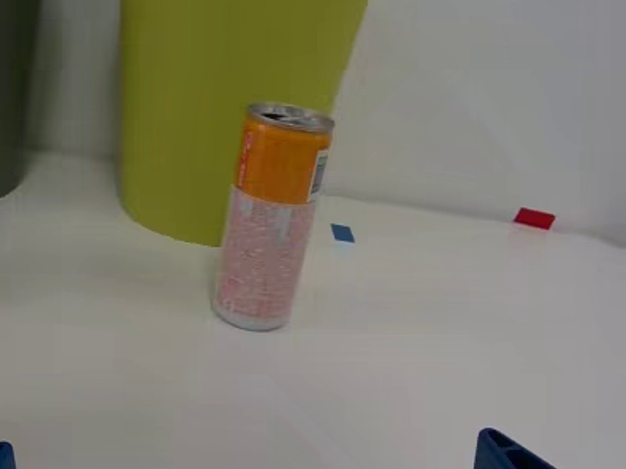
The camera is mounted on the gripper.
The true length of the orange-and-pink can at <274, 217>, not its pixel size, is 140 mm.
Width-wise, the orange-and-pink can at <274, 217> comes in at 50 mm.
